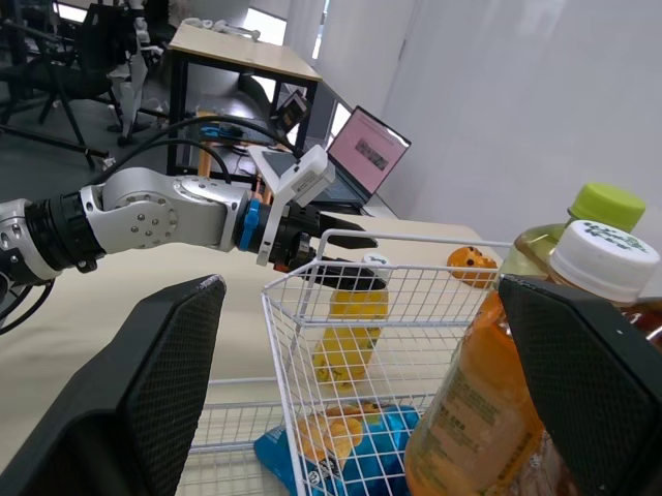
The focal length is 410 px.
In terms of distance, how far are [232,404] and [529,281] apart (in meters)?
0.36

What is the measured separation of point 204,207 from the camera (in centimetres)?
35.1

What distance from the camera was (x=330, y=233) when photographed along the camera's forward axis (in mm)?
289

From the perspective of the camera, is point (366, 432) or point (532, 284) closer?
point (532, 284)

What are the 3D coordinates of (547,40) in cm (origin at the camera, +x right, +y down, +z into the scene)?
(46.1, -45.0, 85.7)

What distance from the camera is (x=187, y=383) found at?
0.247 feet

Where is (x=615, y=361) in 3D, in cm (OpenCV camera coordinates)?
(4.5, 1.8, 6.3)

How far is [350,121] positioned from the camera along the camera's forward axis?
4.280 feet

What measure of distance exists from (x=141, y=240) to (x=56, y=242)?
2.54 inches

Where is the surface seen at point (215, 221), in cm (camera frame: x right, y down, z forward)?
(-10.5, -2.6, 36.4)

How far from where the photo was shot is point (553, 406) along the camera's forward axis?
80 mm

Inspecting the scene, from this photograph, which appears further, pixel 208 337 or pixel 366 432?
pixel 366 432

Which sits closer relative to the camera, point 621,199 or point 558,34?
point 621,199

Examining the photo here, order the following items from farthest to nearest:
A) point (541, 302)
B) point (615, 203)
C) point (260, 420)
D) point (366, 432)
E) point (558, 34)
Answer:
point (558, 34) > point (260, 420) > point (366, 432) > point (615, 203) > point (541, 302)

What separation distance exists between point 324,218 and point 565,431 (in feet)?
1.12

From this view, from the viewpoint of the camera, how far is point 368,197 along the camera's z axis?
3.776ft

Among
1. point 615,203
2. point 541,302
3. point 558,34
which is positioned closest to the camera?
point 541,302

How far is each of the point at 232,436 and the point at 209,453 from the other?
0.03 metres

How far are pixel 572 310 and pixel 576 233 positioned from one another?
0.07 meters

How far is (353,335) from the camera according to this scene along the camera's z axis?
1.318 ft

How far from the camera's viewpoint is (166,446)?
0.217ft

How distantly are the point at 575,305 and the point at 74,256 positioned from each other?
371 millimetres

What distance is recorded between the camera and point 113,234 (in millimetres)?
334
